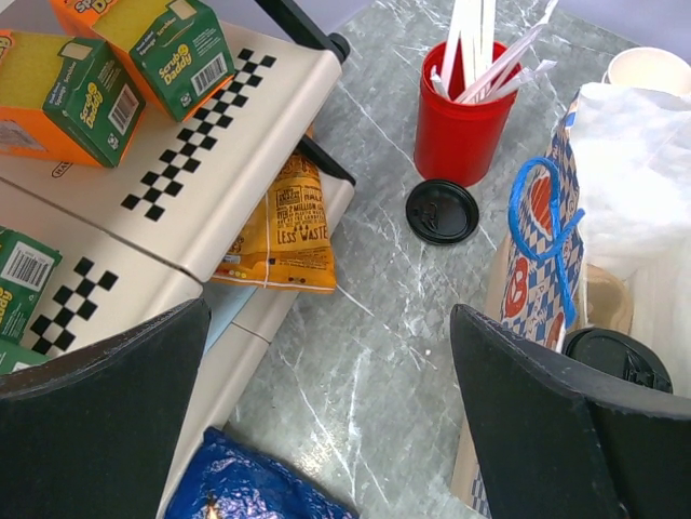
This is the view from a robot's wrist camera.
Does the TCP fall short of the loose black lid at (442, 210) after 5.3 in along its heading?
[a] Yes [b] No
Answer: [a] Yes
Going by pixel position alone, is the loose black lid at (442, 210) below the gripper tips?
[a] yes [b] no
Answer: [b] no
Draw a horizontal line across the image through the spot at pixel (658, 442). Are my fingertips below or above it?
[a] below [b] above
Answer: [b] above
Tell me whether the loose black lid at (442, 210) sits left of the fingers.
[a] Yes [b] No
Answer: [b] No
